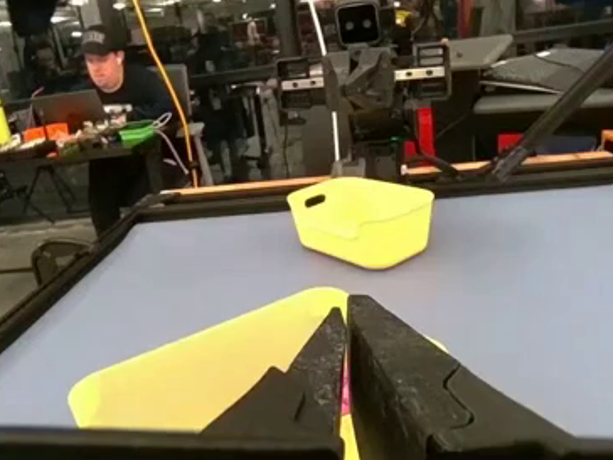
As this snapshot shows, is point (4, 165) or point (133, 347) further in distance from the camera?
point (4, 165)

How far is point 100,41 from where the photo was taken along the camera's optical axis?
246.5cm

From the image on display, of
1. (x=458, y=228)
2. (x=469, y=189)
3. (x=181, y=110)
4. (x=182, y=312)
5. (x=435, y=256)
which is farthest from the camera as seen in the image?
(x=181, y=110)

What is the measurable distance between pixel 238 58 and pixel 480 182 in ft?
9.986

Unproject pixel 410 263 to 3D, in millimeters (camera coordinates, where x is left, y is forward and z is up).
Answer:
(-104, 561, -34)

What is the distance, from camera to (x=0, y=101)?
2284mm

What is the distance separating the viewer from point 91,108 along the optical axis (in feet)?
7.419

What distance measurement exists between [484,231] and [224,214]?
357 mm

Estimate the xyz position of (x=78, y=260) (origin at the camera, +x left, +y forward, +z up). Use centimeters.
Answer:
(27.3, 63.8, -3.6)

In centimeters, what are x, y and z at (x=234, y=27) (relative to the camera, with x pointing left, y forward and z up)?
(46.2, 346.9, 129.6)

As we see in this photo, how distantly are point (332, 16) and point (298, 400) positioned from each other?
1.867ft

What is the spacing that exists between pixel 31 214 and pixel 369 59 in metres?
3.519

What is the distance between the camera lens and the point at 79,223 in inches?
136.39

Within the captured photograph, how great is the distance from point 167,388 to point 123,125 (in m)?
2.126

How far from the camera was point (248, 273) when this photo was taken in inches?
22.97

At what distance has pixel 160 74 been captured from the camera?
2.501m

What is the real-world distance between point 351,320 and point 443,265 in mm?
474

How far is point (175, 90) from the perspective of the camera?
2544 mm

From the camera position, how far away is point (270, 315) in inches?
14.60

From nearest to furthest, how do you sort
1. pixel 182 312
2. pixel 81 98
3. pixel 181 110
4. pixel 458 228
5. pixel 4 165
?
pixel 182 312 < pixel 458 228 < pixel 4 165 < pixel 81 98 < pixel 181 110

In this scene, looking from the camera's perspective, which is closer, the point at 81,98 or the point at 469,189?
the point at 469,189

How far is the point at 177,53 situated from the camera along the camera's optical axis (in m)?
3.498

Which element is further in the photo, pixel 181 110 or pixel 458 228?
pixel 181 110
